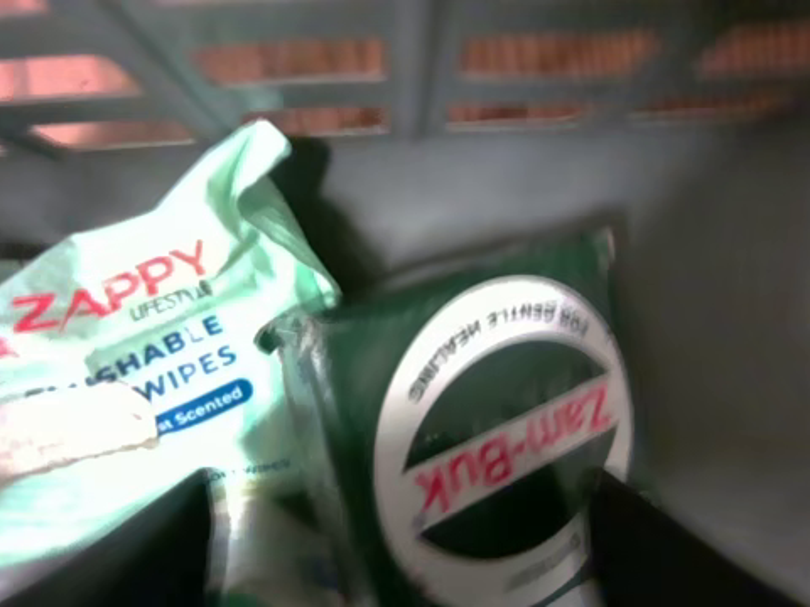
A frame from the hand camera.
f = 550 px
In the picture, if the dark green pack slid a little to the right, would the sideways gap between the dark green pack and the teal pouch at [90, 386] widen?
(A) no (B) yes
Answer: B
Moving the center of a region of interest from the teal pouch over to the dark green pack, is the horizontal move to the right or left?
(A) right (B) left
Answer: A
